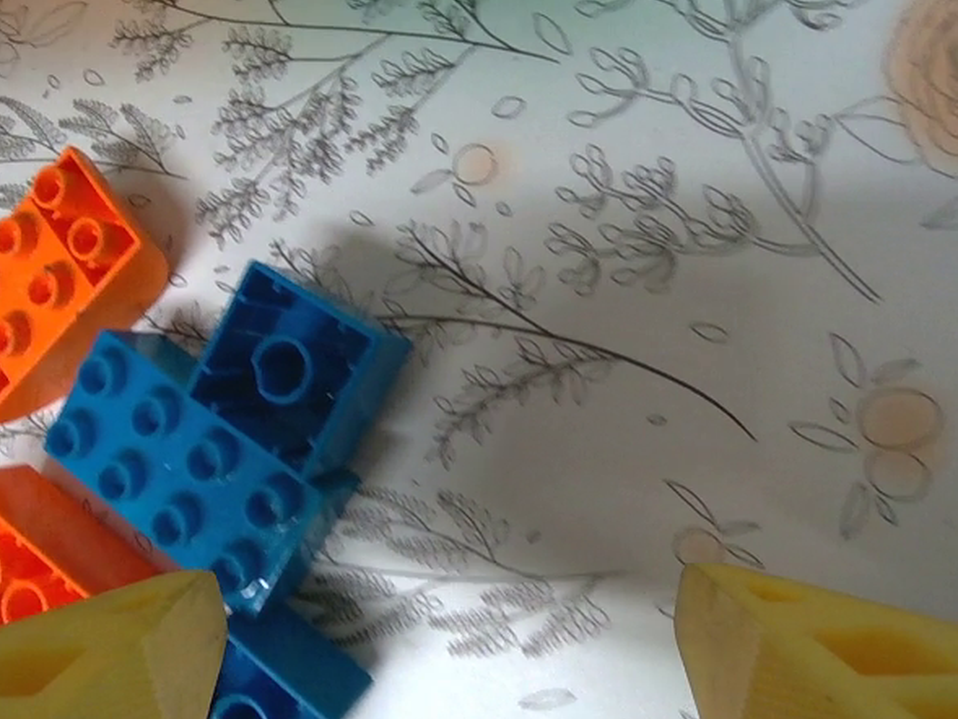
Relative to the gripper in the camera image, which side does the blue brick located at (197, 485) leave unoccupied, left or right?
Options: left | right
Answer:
right
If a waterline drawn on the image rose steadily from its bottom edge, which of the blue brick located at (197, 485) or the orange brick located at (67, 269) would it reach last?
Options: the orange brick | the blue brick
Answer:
the orange brick
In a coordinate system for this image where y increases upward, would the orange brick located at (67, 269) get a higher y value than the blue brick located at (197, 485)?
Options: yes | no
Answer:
yes
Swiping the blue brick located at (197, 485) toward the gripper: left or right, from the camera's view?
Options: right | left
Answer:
right
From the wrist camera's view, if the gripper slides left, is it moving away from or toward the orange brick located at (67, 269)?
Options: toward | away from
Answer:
toward
